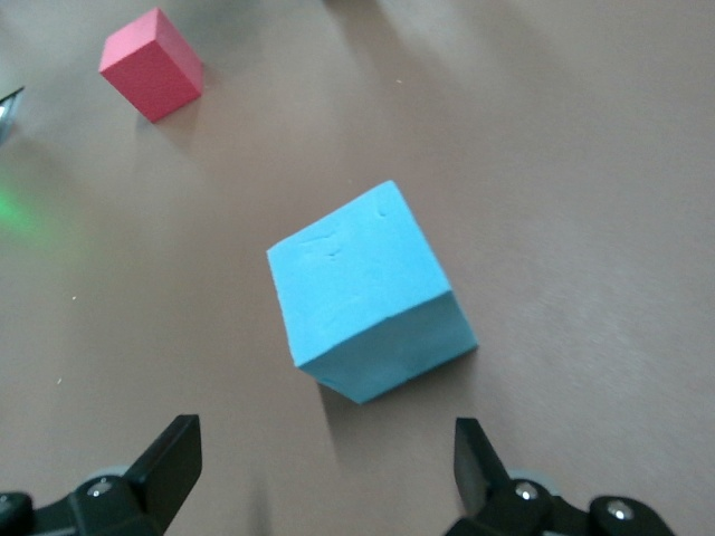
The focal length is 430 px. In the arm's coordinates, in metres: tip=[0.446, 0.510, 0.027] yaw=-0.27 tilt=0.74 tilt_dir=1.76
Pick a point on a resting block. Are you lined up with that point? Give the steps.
Resting block: at (373, 317)
Where the gripper would land if lowered vertically: (368, 442)
Offset right in the picture ≈ 0.026 m
Offset up in the picture ≈ 0.032 m
Picture right, in the arm's axes = (cos(yaw), sin(yaw)) = (cos(-0.27), sin(-0.27)) = (0.964, -0.267)
Picture up, in the arm's axes = (-sin(yaw), cos(yaw)) = (0.267, 0.964)
Move = offset right × picture right + offset up × picture up = 0.026 × (0.964, -0.267) + 0.032 × (0.267, 0.964) = (0.034, 0.024) m
Target = tip + move = (0.446, 0.510) + (0.034, 0.024) = (0.480, 0.534) m
Length of the move = √(0.034² + 0.024²) = 0.042 m
Lined up (within 0.02 m)? 0.042 ≥ 0.02, so no
